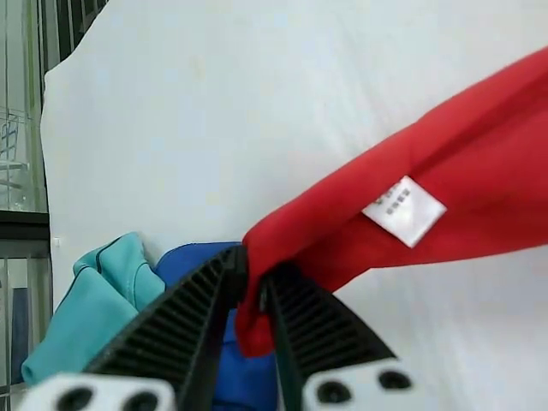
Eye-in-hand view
(1) Which is the more distant of the surface at (x=351, y=62) and the teal shirt at (x=86, y=300)?
Solution: the teal shirt at (x=86, y=300)
(2) Identify whichever of the surface at (x=506, y=378) and the surface at (x=345, y=145) lies farther from the camera.
Solution: the surface at (x=345, y=145)
(3) The surface at (x=506, y=378) from the teal shirt at (x=86, y=300), distance?
Solution: 23.4 cm
(4) The surface at (x=408, y=289) closer than the surface at (x=263, y=135)?
Solution: yep
(5) farther from camera: the surface at (x=387, y=27) or the surface at (x=92, y=256)?
Solution: the surface at (x=92, y=256)
(6) What's the distance between the surface at (x=387, y=27) and the surface at (x=408, y=289)?
Solution: 13.4 cm
